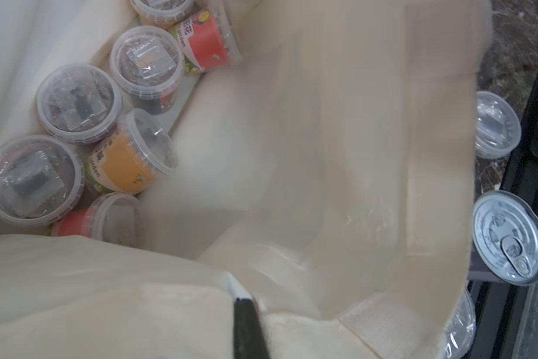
Operator: Suppose you tipped the photo onto its side so its top edge faced right. Which of the orange label seen at [118, 170] or the can seen at [509, 232] would sit nearer the left edge?
Robot: the can
Operator: To push the orange label seen at [118, 170] out of the shot without it ever being centred, should the camera turn left or right?
Robot: right
Operator: To switch this shot from landscape to portrait, suppose you rotate it a quarter turn to the left, counterclockwise. Would the orange label seen at [118, 170] then sit above or below the can seen at [509, 232]?
Robot: below
Operator: If only the right half of the picture were blacked out, would the can seen at [509, 232] be mostly blacked out too?
Robot: yes
